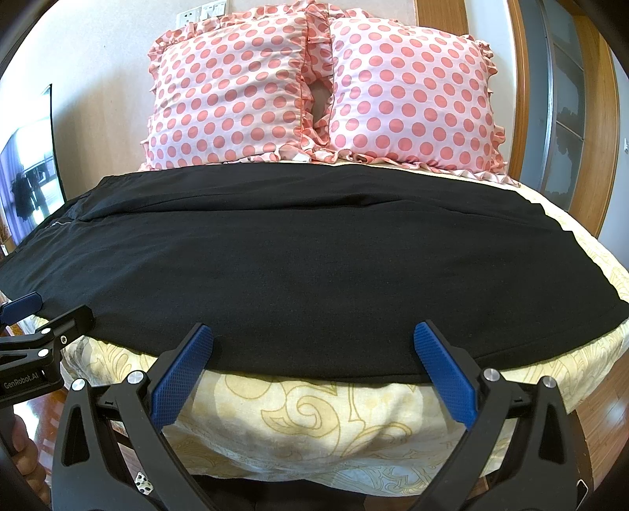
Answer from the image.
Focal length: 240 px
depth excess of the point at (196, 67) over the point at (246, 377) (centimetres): 30.4
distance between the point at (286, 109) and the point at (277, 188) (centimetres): 27.8
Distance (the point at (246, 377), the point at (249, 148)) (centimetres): 47.0
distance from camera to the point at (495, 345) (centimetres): 9.7
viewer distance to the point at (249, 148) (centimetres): 46.0
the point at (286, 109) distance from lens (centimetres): 44.6
